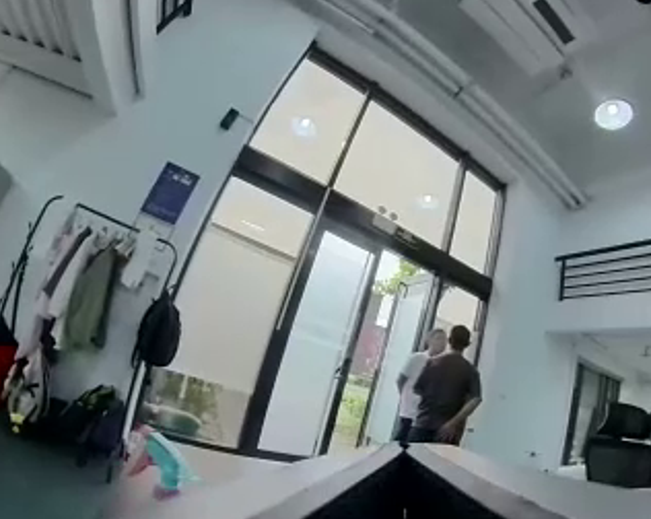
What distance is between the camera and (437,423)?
1927 millimetres

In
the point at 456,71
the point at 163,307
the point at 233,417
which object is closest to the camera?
the point at 163,307

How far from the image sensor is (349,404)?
308.2cm

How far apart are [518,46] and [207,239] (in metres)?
4.064

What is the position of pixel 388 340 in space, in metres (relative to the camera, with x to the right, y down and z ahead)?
(0.733, 0.982, 3.625)

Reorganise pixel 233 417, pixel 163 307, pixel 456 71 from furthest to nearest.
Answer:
pixel 456 71 > pixel 233 417 > pixel 163 307

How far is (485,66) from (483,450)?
524.9cm

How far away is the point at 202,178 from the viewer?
2.518 metres

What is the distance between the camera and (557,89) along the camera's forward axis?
350.3cm

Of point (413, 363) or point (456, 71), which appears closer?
point (413, 363)

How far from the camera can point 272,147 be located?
3.104m

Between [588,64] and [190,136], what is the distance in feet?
15.724

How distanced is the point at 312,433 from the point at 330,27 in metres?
4.321

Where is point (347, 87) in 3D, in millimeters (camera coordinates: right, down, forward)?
(182, -2069, 3596)

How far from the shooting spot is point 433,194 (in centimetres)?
381.4

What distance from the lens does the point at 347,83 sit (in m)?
3.609

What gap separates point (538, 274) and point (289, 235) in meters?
3.623

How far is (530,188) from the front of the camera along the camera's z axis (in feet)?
13.804

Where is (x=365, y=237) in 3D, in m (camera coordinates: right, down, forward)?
(0.414, -0.233, 3.294)

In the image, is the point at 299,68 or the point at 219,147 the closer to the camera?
the point at 219,147

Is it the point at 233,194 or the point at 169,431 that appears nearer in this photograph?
the point at 169,431

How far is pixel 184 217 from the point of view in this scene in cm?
241.2

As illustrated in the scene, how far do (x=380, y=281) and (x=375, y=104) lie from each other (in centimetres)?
220.9
